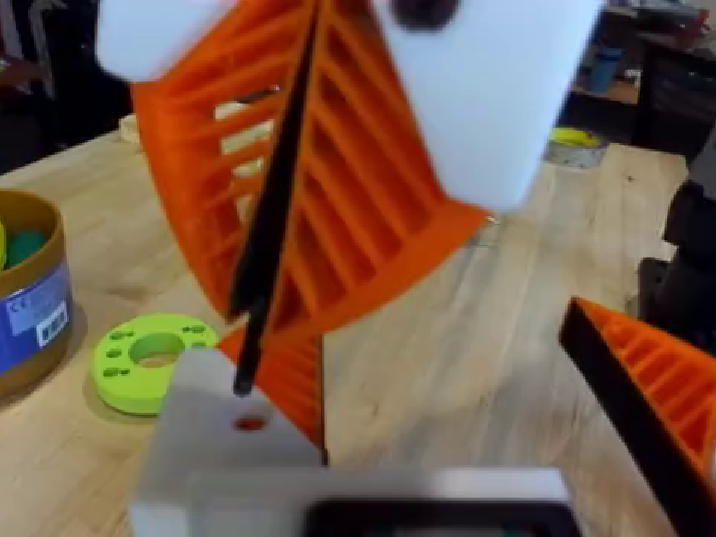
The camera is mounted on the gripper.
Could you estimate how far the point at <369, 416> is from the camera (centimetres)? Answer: 36.7 cm, roughly.
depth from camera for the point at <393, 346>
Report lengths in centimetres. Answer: Roughly 43.0 cm.
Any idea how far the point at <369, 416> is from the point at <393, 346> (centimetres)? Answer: They're about 7.7 cm apart.
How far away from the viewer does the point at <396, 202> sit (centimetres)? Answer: I'd estimate 11.9 cm.
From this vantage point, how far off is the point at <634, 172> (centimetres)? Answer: Looks like 80.0 cm.
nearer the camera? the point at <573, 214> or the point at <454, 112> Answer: The point at <454, 112> is nearer the lens.
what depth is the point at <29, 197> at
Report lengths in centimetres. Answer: Approximately 38.0 cm.
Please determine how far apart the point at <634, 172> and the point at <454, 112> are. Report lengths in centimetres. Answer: Best guess: 79.8 cm.
